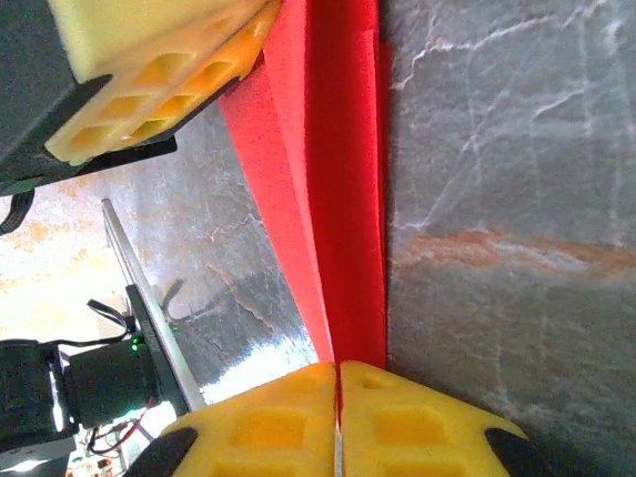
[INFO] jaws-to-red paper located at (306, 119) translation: Left 1 cm / up 5 cm / forward 1 cm
